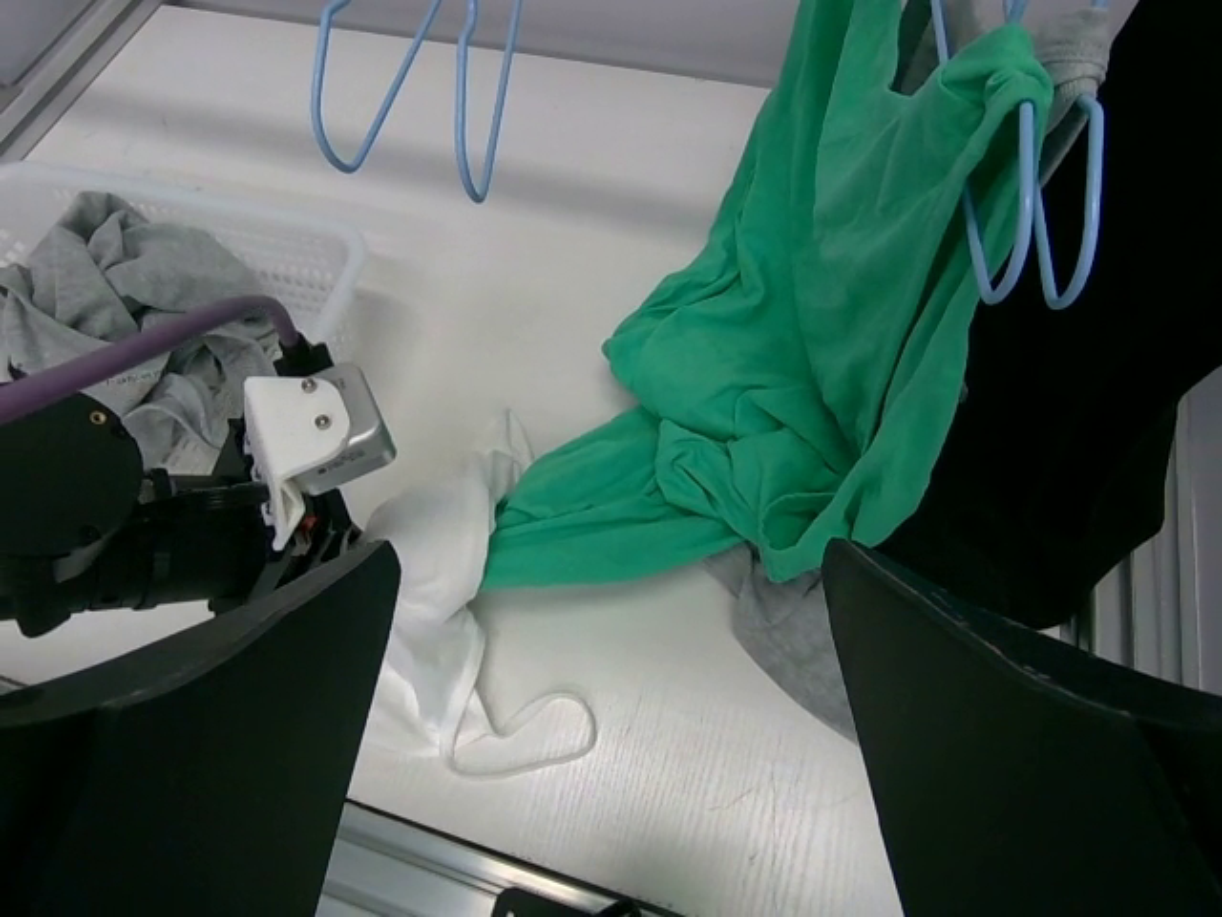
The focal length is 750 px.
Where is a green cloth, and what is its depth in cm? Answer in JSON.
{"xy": [791, 367], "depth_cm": 51.4}
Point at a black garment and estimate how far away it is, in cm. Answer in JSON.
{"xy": [1051, 476], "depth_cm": 40.6}
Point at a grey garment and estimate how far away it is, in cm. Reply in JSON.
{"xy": [783, 625], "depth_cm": 49.3}
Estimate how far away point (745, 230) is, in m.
0.555
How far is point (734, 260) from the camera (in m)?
0.597
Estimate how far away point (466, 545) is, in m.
0.449
